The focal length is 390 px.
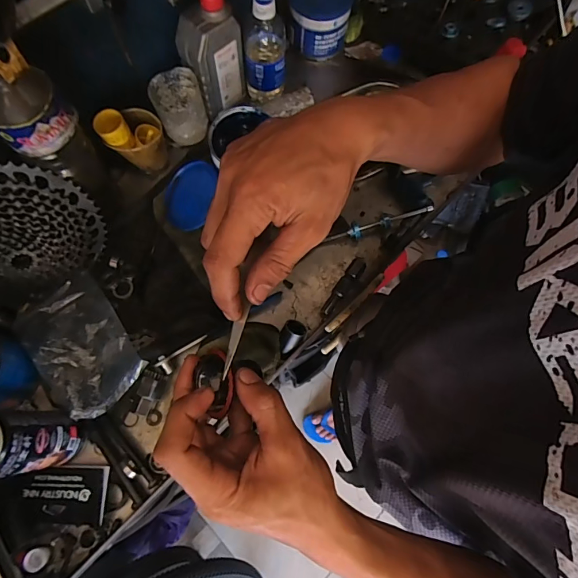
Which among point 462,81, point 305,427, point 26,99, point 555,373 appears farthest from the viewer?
point 305,427

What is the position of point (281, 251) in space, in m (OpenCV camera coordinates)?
(-0.005, -0.025, 0.258)

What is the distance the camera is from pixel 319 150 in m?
0.238

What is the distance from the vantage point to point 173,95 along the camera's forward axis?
0.595m

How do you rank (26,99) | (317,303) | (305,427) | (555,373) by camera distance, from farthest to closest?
(305,427) > (317,303) > (26,99) > (555,373)

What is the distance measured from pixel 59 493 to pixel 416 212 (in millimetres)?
601

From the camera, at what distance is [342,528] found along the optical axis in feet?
0.831

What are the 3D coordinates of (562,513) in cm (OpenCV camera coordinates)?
(13.5, 11.1, 19.2)

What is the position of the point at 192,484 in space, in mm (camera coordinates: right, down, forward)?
(-56, 114, 228)

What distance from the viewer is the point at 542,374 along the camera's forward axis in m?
0.220

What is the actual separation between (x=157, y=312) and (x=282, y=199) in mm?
371

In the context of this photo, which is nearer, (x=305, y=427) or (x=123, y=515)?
(x=123, y=515)

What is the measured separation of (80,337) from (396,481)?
1.417 ft

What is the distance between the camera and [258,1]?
20.32 inches

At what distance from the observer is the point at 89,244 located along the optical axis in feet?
1.760

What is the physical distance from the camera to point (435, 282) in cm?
44.4

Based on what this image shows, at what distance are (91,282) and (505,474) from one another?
52.7 cm

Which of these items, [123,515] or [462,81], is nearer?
[462,81]

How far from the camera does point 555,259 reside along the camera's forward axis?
210 millimetres

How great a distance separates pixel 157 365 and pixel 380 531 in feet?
1.111

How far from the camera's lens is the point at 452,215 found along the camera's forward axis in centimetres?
122.0

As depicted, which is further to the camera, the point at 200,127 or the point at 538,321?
the point at 200,127

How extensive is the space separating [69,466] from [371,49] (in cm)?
80.3
